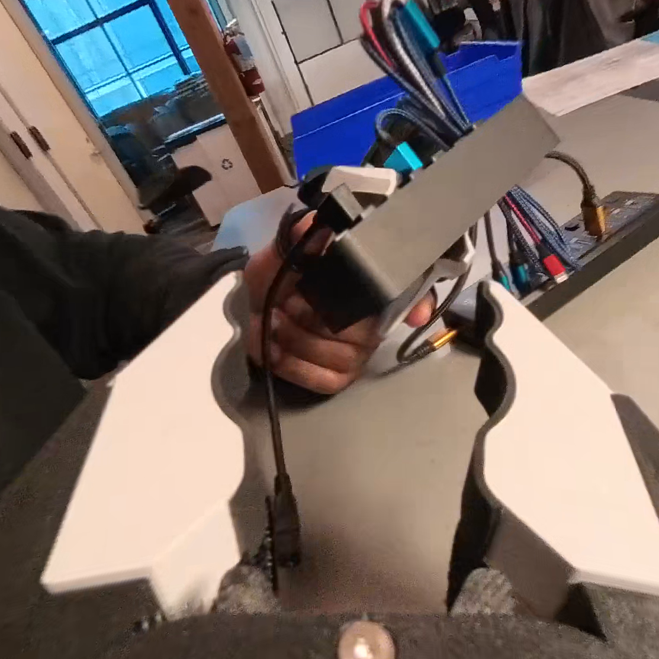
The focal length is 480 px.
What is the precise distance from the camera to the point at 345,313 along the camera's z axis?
0.517ft

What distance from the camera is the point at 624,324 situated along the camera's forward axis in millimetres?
257

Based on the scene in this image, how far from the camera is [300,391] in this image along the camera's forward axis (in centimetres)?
33.4

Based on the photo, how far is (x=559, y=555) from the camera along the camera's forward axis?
0.062m

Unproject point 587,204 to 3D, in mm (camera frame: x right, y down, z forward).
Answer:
(169, -81, 296)

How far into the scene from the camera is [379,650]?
0.172ft

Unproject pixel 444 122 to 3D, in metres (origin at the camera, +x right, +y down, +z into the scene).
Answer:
(0.055, -0.097, 0.218)

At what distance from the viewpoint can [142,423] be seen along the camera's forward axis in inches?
3.41

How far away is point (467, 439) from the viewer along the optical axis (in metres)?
0.241

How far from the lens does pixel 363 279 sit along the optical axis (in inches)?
5.46

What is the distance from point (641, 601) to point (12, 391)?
0.368 metres

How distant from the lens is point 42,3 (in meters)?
4.396

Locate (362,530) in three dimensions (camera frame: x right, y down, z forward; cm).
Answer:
(1.7, 9.4, 22.5)
